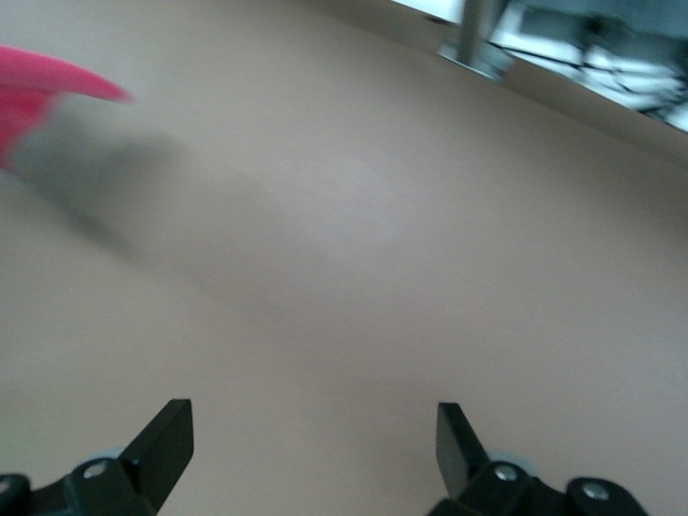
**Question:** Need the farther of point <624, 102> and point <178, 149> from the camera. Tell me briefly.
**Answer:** Point <178, 149>, it's more distant.

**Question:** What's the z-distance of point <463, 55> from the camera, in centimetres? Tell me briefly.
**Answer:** About 55.8 centimeters.

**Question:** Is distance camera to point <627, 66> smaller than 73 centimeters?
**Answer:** yes

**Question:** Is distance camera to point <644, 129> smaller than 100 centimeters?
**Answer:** yes

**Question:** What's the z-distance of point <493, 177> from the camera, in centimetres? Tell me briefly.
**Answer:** Looks like 54.4 centimeters.

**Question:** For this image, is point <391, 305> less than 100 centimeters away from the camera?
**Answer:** yes

